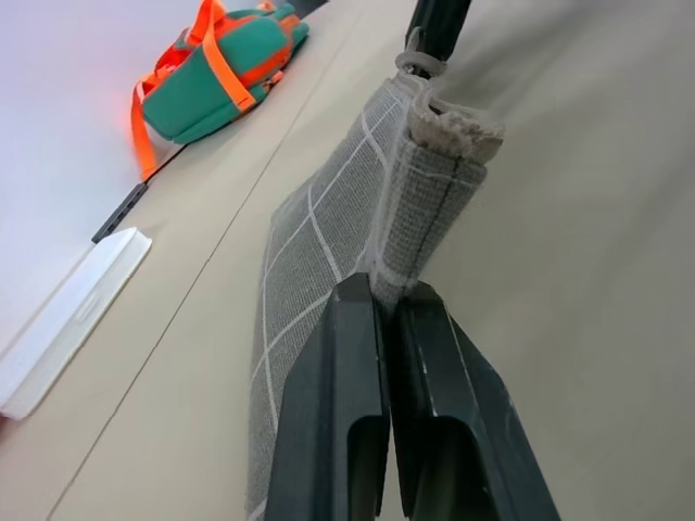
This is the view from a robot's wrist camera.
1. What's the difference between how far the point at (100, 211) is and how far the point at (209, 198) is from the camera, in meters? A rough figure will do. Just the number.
0.21
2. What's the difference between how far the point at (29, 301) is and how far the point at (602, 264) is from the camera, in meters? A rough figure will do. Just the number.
0.42
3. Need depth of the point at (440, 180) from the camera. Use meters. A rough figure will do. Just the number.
0.06
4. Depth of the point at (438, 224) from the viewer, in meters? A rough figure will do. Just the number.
0.07
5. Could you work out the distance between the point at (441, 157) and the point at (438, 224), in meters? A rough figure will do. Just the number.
0.01
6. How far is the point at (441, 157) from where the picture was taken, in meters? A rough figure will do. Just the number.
0.06
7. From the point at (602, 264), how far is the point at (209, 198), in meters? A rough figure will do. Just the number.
0.38
